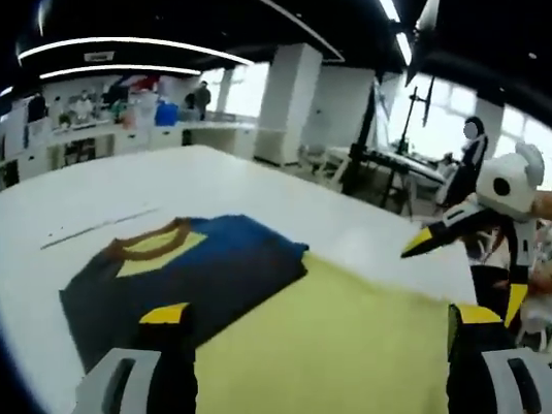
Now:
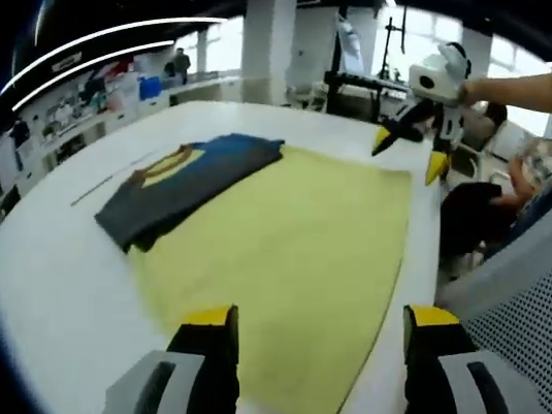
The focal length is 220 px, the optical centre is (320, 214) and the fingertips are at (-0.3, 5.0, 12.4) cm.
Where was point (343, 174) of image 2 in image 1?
[382, 310]
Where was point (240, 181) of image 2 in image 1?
[249, 312]
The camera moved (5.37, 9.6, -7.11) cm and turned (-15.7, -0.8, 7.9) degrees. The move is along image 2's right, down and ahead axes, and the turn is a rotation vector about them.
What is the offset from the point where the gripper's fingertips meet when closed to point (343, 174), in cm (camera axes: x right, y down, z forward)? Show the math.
Same point in image 1: (382, 310)
Lens distortion: too large to triangulate
Estimated depth ~ 33.1 cm
Right of the camera = (x - centre x) * depth / focal length = (343 - 320) * 33.1 / 220 = 3.5 cm
Down from the camera = (y - centre y) * depth / focal length = (174 - 214) * 33.1 / 220 = -6.0 cm
Offset = (right, down, depth) - fingertips = (3.5, -6.0, 33.1) - (-0.3, 5.0, 12.4) = (3.8, -11.0, 20.7) cm
If I closed now, would that point be between the fingertips? no
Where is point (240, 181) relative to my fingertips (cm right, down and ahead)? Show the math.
Same point in image 1: (249, 312)
Lens distortion: too large to triangulate
Estimated depth ~ 29.3 cm
Right of the camera ~ -11.2 cm
Down from the camera ~ -4.7 cm
Offset = (right, down, depth) - fingertips = (-11.2, -4.7, 29.3) - (-0.3, 5.0, 12.4) = (-10.9, -9.7, 16.9) cm
If I closed now, would that point be between the fingertips? no
